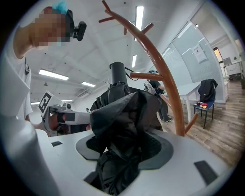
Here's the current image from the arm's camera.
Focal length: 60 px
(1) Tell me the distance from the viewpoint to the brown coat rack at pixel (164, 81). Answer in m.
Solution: 0.136
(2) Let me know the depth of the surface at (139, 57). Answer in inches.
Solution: 153.3
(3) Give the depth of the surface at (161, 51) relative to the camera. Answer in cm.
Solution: 206.4
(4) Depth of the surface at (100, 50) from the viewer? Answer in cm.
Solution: 249.1
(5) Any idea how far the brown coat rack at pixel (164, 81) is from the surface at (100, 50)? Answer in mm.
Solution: 3762
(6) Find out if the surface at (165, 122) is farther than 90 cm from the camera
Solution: Yes
